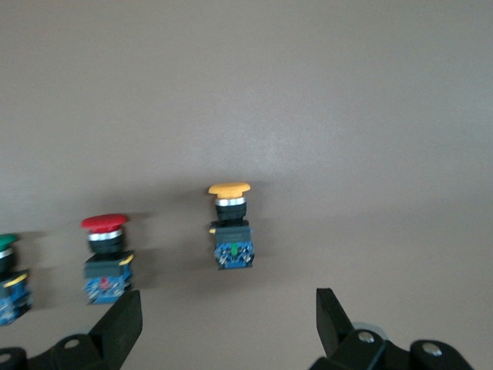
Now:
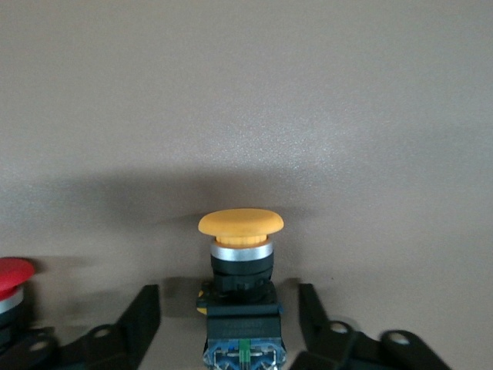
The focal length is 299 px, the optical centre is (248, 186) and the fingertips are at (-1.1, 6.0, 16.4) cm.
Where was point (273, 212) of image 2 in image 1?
[246, 183]
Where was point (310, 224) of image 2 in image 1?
[268, 189]
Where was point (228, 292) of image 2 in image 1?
[224, 221]
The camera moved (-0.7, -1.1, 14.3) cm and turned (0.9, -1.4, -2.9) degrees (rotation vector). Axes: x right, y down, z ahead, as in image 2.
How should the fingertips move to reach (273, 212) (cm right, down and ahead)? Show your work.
Same point in image 1: (246, 183)
Lens distortion: small
With the camera's turn undone = (246, 183) rotated by (-0.9, 1.4, 2.9) degrees = (253, 188)
Parallax in y = 188 − 212 = -24 px
Pixels from centre = 188 − 186 = 2 px
Depth = (focal length × move down − pixels from centre × move ahead) ÷ parallax = (299 × (-1.1) − 2 × 14.3) ÷ (-24) = (-328.9 − 28.6) ÷ (-24) = -357.5 ÷ (-24) = 14.9 cm
Right of the camera = (x − centre x) × depth ÷ focal length = (273 − 248) × 14.9 ÷ 299 = 1.2 cm
Down from the camera = (y − centre y) × depth ÷ focal length = (212 − 186) × 14.9 ÷ 299 = 1.3 cm
Offset = (right, down, depth) − fingertips = (1.2, 1.3, 14.9) − (-1.1, 6.0, 16.4) = (2.3, -4.7, -1.5) cm
Between the fingers? no
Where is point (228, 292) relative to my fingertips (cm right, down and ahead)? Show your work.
Same point in image 1: (224, 221)
Lens distortion: small
With the camera's turn undone = (224, 221) rotated by (-0.9, 1.4, 2.9) degrees = (229, 225)
Parallax in y = 225 − 292 = -67 px
Pixels from centre = 225 − 186 = 39 px
Depth = (focal length × move down − pixels from centre × move ahead) ÷ parallax = (299 × (-1.1) − 39 × 14.3) ÷ (-67) = (-328.9 − 557.7) ÷ (-67) = -886.6 ÷ (-67) = 13.2 cm
Right of the camera = (x − centre x) × depth ÷ focal length = (228 − 248) × 13.2 ÷ 299 = -0.9 cm
Down from the camera = (y − centre y) × depth ÷ focal length = (292 − 186) × 13.2 ÷ 299 = 4.7 cm
Offset = (right, down, depth) − fingertips = (-0.9, 4.7, 13.2) − (-1.1, 6.0, 16.4) = (0.2, -1.3, -3.2) cm
Between the fingers? maybe
